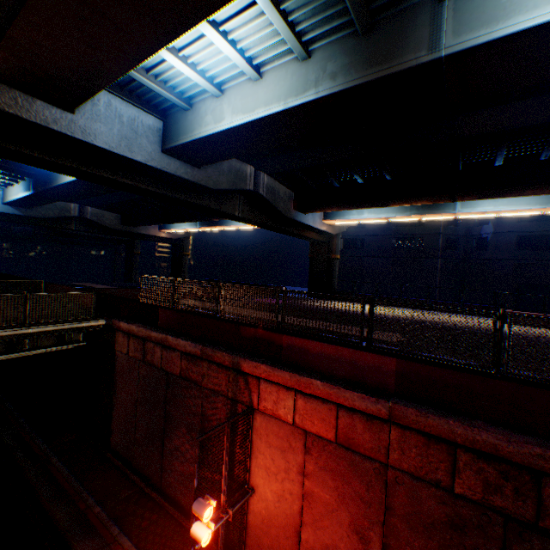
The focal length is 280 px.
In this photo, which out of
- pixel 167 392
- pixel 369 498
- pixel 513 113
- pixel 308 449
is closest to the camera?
pixel 369 498

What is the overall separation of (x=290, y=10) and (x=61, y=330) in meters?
14.1

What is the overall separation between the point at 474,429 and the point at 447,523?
213 centimetres

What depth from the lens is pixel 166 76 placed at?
9.45 m

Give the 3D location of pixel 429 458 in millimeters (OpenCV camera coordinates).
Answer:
(3136, 3729, 5590)

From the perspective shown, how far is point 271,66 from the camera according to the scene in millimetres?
8695

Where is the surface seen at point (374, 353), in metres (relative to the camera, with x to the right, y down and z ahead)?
(2.33, 1.84, 6.45)

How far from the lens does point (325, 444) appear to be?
6891 mm

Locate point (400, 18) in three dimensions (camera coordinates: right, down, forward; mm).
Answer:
(3002, -6158, 6602)

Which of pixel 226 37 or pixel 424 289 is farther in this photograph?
pixel 424 289

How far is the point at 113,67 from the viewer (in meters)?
7.05

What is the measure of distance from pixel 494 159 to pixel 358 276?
99.2ft

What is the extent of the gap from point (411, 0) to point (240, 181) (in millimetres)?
11110

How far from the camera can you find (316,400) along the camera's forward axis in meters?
7.03

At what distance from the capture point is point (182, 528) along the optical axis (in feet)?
30.9

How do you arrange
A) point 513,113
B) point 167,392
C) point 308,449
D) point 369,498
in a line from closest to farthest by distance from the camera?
point 369,498 < point 308,449 < point 167,392 < point 513,113

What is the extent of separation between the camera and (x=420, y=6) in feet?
20.9

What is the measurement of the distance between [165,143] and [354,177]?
11.8m

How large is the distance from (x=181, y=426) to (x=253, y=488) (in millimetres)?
3480

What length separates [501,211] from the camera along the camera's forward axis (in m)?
18.6

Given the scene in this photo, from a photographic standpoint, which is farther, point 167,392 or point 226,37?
point 167,392

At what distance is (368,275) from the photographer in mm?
38625

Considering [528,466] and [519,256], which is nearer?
[528,466]
